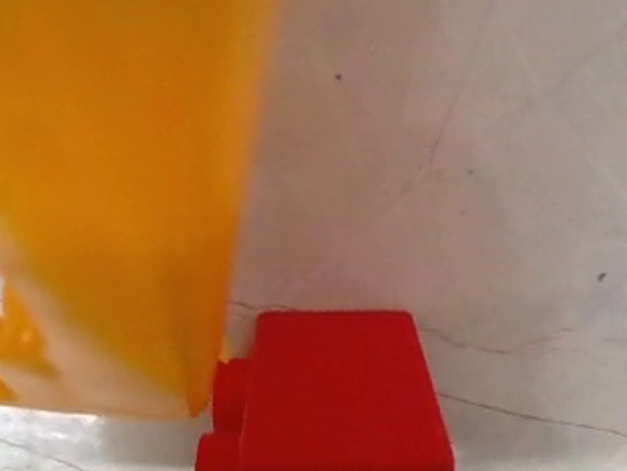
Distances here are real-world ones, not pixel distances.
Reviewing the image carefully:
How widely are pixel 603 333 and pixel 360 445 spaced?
1.69 inches

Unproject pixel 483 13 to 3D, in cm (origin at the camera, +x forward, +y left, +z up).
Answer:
(8.5, -1.8, 2.4)

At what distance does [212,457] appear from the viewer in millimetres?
83

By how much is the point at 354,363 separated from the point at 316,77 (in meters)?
0.031

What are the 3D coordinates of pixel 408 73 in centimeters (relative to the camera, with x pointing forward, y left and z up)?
(8.7, -1.0, 1.8)

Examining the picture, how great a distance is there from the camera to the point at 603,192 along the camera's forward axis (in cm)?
9.2

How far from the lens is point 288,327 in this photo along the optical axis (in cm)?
9.1

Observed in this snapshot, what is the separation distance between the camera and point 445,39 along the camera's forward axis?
8.6 cm

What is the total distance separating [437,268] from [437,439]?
1.10 inches

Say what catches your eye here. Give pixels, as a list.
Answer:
- orange container (11,81)

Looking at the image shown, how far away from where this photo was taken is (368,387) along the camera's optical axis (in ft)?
0.259

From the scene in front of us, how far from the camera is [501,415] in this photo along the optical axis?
0.334 ft

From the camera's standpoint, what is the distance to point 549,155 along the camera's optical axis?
9.0cm

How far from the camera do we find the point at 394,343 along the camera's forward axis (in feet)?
0.288
